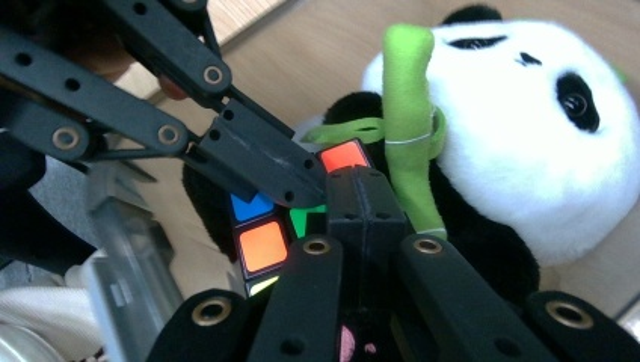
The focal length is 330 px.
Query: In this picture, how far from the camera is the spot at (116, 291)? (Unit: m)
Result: The spot at (116, 291) sits about 0.126 metres away.
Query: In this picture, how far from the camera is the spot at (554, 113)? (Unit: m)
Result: The spot at (554, 113) sits about 0.130 metres away.
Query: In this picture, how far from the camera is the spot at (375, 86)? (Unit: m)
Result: The spot at (375, 86) sits about 0.164 metres away.
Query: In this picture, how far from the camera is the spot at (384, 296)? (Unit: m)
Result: The spot at (384, 296) sits about 0.082 metres away.
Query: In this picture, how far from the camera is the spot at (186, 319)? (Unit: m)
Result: The spot at (186, 319) sits about 0.055 metres away.
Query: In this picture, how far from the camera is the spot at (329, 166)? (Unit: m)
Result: The spot at (329, 166) sits about 0.104 metres away.
